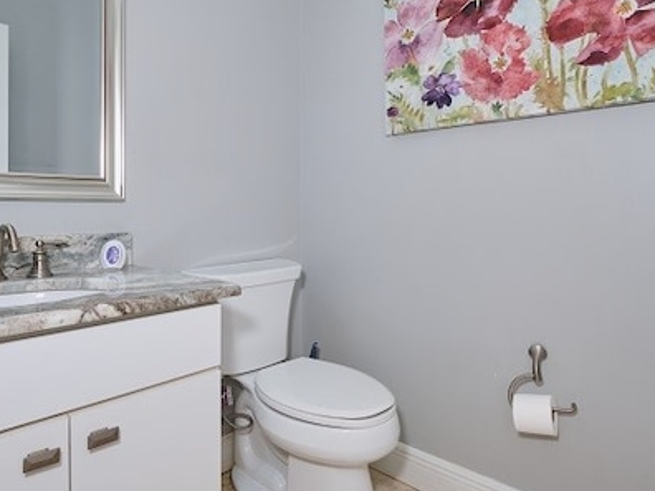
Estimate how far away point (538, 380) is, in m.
1.36
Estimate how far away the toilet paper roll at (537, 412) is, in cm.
127.2
